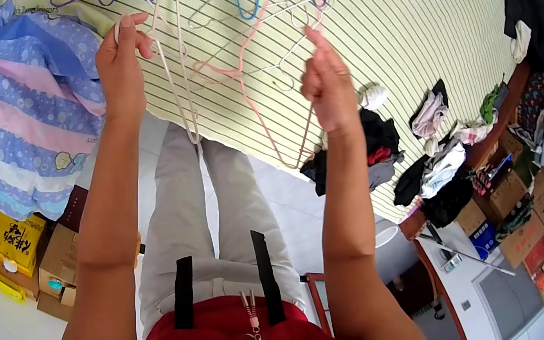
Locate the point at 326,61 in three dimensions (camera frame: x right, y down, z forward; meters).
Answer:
(0.076, -0.140, 0.289)

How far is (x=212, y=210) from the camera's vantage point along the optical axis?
26.21 inches

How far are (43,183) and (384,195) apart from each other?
1381 mm

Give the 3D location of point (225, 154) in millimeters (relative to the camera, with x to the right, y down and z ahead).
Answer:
(-151, -50, 774)

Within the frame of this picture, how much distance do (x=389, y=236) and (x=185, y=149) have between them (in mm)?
2069

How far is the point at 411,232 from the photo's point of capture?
1292 mm

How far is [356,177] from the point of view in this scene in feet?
1.100

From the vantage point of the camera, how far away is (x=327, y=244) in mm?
374

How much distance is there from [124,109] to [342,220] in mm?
325

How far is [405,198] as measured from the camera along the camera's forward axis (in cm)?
113.2

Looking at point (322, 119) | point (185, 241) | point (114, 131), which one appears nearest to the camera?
point (114, 131)

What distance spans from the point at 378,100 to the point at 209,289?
2.234 feet

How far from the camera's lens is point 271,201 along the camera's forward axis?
57.91 inches

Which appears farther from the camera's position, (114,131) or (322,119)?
(322,119)

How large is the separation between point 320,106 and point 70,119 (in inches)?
24.27

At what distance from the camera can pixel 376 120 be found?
0.746m

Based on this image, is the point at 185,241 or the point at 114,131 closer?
the point at 114,131

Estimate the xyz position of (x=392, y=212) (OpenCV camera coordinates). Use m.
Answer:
(0.702, 0.257, 1.252)

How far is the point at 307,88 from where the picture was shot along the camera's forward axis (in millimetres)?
328

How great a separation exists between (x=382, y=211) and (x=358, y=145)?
3.483ft

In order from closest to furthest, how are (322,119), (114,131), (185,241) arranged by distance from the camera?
1. (114,131)
2. (322,119)
3. (185,241)

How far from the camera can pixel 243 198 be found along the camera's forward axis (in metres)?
0.636

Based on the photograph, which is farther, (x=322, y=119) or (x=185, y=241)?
(x=185, y=241)
